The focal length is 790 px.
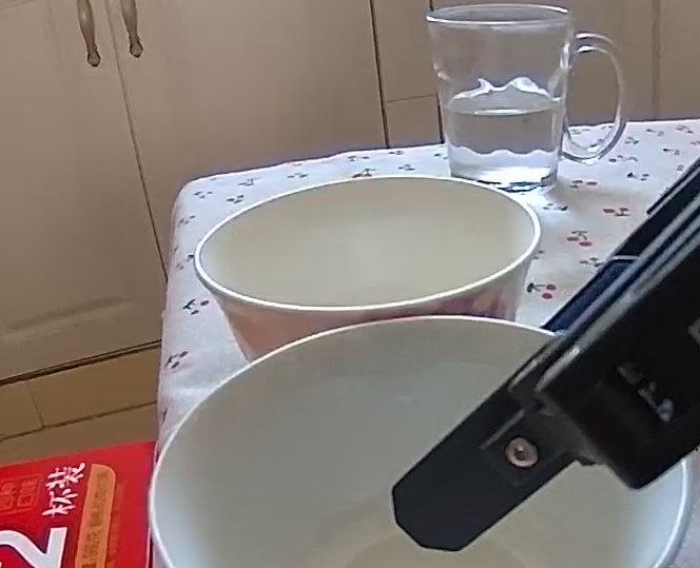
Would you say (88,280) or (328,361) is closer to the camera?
(328,361)

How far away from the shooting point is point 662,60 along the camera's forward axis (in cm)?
120.4

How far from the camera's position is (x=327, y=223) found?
29.3cm

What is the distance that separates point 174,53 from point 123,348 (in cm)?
47.9

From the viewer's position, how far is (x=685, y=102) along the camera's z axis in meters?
1.243

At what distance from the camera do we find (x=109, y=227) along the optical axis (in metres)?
1.159

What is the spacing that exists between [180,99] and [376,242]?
0.886 metres

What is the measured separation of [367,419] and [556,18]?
309 mm

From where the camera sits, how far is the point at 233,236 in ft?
0.887

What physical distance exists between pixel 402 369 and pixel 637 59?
1169 mm

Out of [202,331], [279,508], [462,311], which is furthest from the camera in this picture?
[202,331]

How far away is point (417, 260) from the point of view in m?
0.289

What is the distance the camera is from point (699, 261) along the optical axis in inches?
2.97

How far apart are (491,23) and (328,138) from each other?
0.810 metres

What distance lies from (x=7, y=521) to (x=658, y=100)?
122.8 centimetres

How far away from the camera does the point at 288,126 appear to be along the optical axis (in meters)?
1.152

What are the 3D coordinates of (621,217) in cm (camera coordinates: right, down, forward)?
(13.6, -3.6, 38.1)

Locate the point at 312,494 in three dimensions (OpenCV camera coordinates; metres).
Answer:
(-0.009, 0.049, 0.181)

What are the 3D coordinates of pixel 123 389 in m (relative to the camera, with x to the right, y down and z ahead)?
(-0.378, 0.167, 1.265)

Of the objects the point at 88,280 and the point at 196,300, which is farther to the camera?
the point at 88,280

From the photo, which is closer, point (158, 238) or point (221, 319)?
point (221, 319)

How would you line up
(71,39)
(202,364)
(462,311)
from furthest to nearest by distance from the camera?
(71,39)
(202,364)
(462,311)

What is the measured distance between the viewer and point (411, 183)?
29.6 cm
